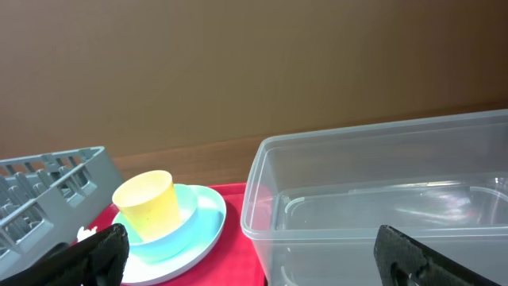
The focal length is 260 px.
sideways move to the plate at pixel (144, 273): 5.1 inches left
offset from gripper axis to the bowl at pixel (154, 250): 4.5 inches left / 6.7 inches down
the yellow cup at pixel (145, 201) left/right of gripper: left
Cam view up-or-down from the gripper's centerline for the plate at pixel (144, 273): down
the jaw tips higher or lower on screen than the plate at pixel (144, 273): higher
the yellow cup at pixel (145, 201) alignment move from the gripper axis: 4.9 inches left / 4.5 inches down
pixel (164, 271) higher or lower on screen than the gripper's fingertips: lower
